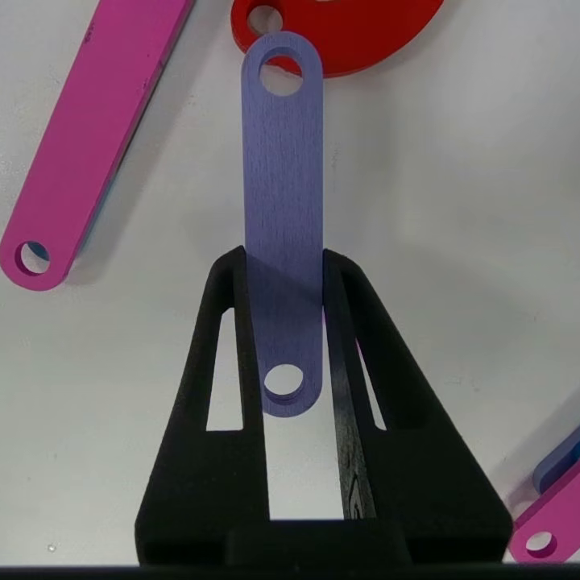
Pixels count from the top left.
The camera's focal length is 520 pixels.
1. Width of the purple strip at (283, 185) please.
18 millimetres
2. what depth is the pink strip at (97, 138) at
136 millimetres
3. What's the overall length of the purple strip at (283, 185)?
89 millimetres
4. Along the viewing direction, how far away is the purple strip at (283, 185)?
118 millimetres
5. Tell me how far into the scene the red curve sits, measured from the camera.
135 millimetres
